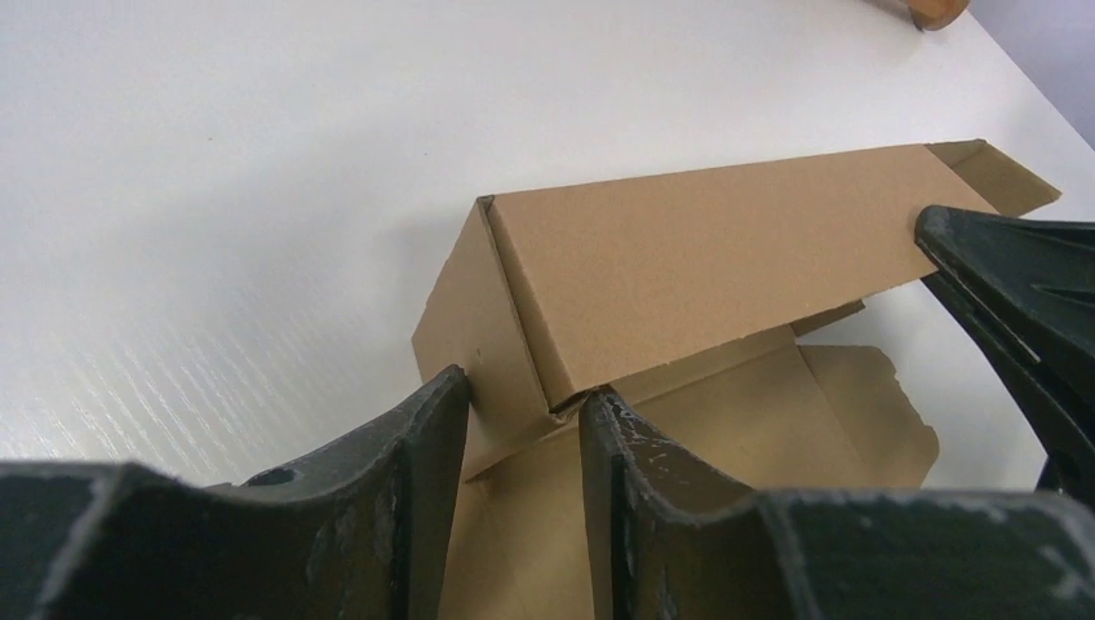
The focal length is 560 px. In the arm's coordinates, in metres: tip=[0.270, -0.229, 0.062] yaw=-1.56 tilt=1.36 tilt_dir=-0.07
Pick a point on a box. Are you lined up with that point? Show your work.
Box: pixel (637, 284)
Where the gripper would land, going straight down: (523, 378)
Gap right in the picture ~ 0.014 m
Gap up in the picture ~ 0.013 m
Picture right, in the arm's axes = (cos(yaw), sin(yaw)) = (cos(-1.56), sin(-1.56)) = (0.011, -1.000)
Picture up, in the arm's axes = (-sin(yaw), cos(yaw)) = (1.000, 0.011)
Move = gap right * picture right + gap up * picture up = 0.014 * (0.011, -1.000) + 0.013 * (1.000, 0.011) = (0.013, -0.014) m
New position = tip + move = (0.270, -0.229) + (0.013, -0.014) = (0.283, -0.243) m
Distance to move = sqrt(0.013**2 + (-0.014)**2) = 0.019 m
Lined up (within 0.02 m)? 0.019 < 0.02, so yes
